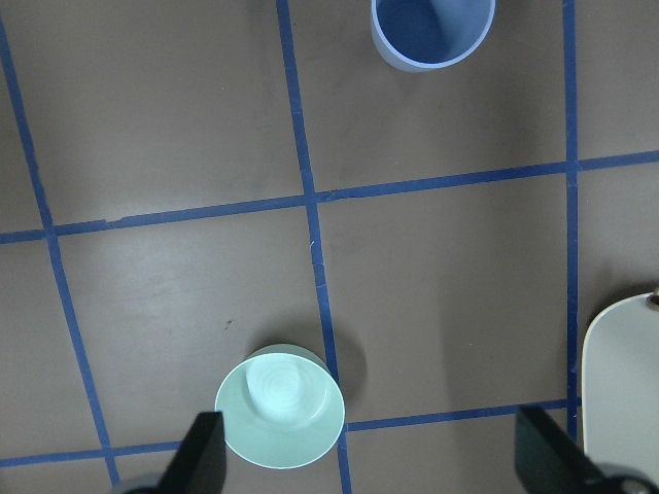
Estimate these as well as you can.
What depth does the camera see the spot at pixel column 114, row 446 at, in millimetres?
Roughly 500mm.
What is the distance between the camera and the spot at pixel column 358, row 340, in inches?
Roughly 18.5in.
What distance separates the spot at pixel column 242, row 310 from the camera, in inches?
Roughly 18.2in.
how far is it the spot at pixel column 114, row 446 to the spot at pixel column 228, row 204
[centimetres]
Roughly 28.7cm.
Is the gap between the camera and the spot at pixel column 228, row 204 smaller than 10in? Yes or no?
No.
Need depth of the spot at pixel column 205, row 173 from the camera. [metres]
Roughly 0.432m.
